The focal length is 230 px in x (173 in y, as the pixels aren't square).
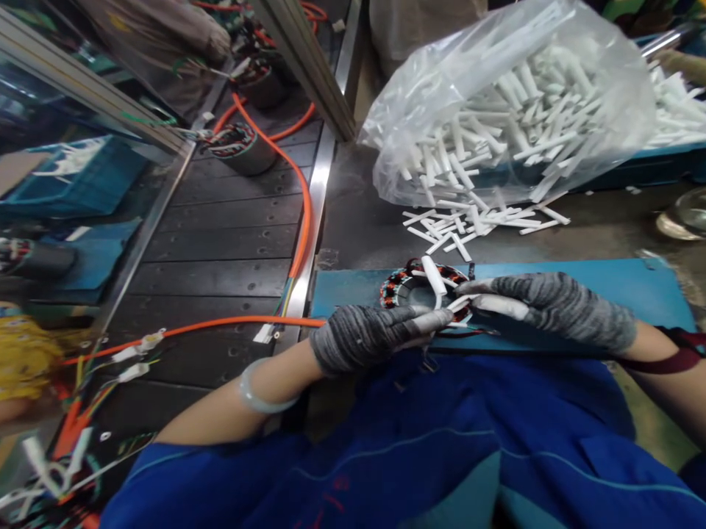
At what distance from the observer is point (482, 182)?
0.30 m

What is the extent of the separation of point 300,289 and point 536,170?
446mm

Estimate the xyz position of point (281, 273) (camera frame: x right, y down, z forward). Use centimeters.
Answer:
(-13.4, 2.5, 48.2)

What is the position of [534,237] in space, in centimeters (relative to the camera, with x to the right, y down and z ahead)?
(28.7, -5.6, 32.1)

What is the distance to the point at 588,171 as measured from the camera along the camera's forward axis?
23.5 centimetres

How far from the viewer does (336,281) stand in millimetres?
417

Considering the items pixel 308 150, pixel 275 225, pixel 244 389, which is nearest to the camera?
pixel 244 389

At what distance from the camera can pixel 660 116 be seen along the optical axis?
0.23 meters

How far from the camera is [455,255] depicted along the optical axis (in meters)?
0.36

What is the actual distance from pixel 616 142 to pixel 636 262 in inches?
8.54

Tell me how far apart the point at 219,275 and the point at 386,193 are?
0.42 metres

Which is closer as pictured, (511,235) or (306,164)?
(511,235)

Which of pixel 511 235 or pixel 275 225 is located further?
pixel 275 225

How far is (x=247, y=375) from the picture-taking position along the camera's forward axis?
27.6cm

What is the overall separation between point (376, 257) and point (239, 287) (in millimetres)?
294

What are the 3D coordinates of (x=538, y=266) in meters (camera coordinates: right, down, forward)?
(0.273, 0.004, 0.298)

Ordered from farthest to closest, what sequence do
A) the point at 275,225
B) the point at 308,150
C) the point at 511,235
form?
the point at 308,150
the point at 275,225
the point at 511,235

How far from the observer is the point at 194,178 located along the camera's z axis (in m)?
0.73

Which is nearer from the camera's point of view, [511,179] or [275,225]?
[511,179]

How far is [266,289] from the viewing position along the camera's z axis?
481 millimetres

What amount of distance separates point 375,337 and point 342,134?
57.7 cm

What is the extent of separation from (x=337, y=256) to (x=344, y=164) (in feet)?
0.98

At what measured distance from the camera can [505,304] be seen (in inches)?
7.24
